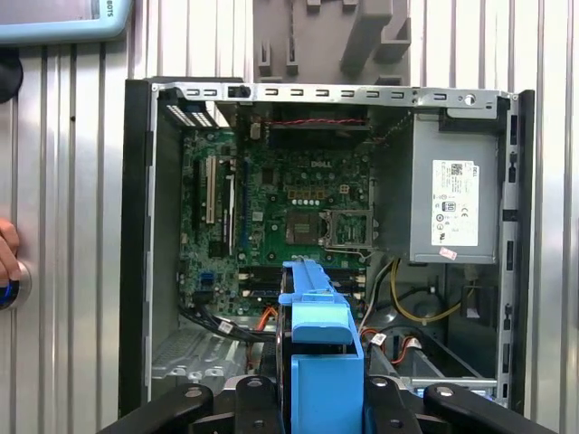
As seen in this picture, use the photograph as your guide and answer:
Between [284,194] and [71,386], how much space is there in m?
0.396

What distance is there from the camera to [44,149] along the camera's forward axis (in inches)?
19.27

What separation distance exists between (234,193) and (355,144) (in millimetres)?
141

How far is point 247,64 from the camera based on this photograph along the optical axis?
19.17 inches

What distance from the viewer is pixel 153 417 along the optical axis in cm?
9.5

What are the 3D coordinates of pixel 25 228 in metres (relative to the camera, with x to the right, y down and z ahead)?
(-0.361, 0.010, 0.490)

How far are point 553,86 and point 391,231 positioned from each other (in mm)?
332

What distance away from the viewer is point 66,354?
1.607ft

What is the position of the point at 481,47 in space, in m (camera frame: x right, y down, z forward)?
(0.266, -0.238, 0.485)

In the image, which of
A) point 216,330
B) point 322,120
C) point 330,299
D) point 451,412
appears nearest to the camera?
point 451,412

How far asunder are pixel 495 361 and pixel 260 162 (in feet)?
1.105

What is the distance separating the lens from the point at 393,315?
18.71 inches

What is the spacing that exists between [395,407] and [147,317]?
26.8cm

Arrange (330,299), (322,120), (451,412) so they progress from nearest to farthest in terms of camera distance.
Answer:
(451,412), (330,299), (322,120)

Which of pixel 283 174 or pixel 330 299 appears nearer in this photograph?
pixel 330 299

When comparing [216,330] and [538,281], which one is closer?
[216,330]

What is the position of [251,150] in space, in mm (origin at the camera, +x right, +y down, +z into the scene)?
(-47, -92, 468)

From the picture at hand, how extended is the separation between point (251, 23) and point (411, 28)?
0.210 m

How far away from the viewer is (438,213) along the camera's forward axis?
1.071ft

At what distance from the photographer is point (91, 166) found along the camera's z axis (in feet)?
1.604

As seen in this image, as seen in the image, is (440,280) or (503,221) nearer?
(503,221)

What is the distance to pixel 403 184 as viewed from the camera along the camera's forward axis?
13.85 inches

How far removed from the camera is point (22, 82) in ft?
1.602
